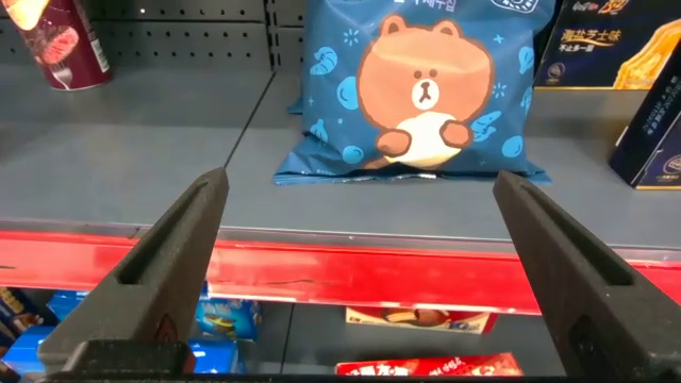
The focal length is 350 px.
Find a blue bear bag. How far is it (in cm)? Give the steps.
Location: (419, 90)
Opposite edges: (303, 92), (532, 92)
Size in the image = 532 - 303 = 229 px
Actual size ≈ 16.5 cm
Depth = focal length * actual size / size in the image = 350 * 16.5 / 229 = 25.2 cm
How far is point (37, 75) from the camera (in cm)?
43.8
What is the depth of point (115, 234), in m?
0.238
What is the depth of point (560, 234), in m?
0.091
